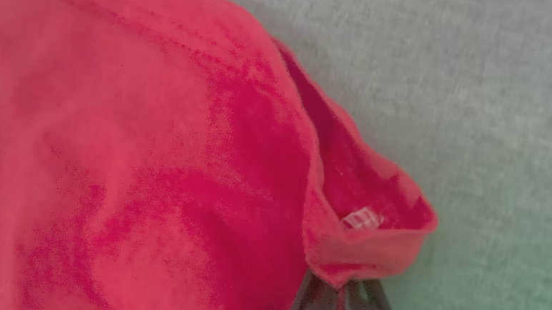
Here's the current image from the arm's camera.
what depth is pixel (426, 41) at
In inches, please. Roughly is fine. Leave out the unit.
5
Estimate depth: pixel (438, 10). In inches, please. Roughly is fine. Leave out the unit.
5
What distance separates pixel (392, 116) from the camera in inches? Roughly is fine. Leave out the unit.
4
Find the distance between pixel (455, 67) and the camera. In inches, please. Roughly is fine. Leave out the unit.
4
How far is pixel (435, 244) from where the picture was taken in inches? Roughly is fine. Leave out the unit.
4
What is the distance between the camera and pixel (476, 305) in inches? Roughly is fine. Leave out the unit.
3
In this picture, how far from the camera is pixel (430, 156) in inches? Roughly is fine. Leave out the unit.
4
